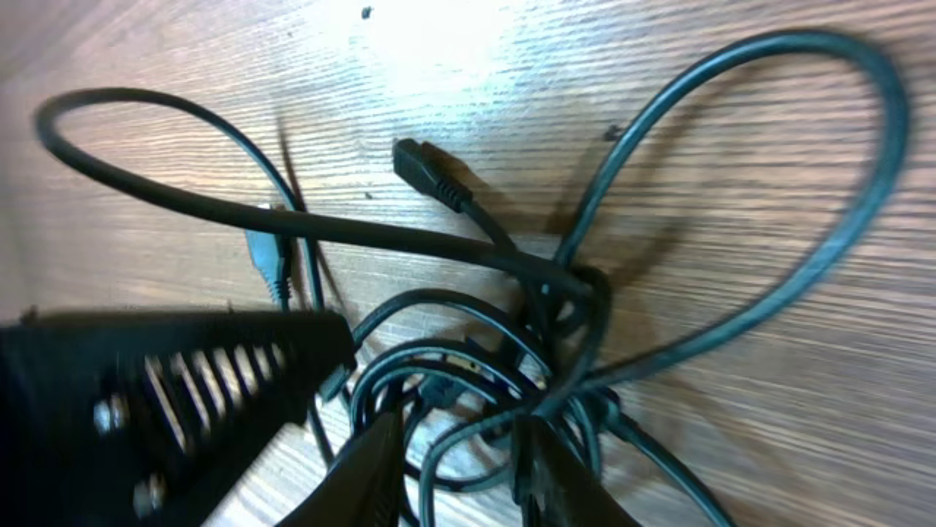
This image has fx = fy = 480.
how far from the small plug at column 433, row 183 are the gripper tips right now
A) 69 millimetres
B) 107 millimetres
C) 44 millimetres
B) 107 millimetres
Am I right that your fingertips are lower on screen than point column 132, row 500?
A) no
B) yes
A) no
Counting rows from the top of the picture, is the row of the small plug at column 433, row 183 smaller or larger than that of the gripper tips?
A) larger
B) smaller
B) smaller
